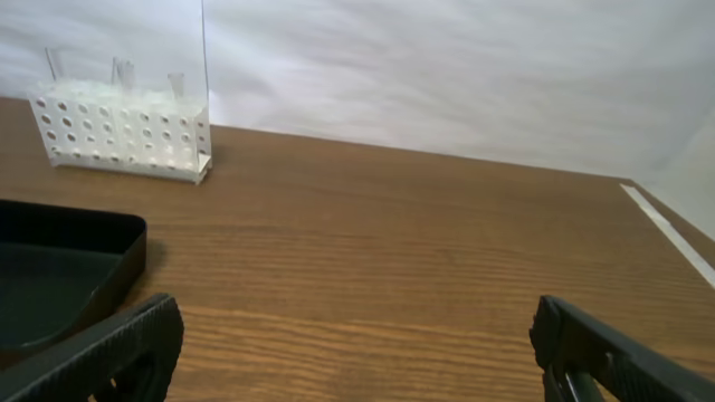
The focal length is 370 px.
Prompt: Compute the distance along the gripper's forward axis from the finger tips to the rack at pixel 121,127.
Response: 30.6 centimeters

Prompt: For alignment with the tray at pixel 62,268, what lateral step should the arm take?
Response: Left: 26.0 centimeters

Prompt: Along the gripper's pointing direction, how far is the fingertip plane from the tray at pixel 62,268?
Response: 14.1 centimeters

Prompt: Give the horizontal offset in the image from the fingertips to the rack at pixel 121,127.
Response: Left: 28.9 centimeters

